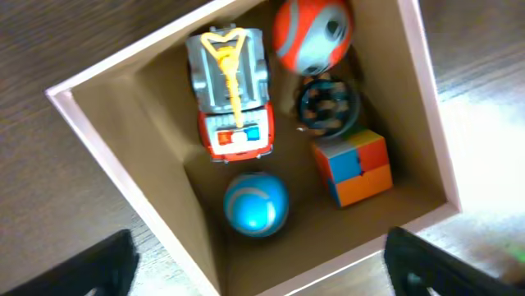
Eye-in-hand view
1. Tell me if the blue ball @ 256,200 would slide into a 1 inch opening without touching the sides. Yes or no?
no
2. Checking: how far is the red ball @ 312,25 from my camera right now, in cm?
approx. 17.7 centimeters
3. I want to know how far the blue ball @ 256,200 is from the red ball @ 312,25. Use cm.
approx. 14.0 centimeters
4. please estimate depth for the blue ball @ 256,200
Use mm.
approx. 225 millimeters
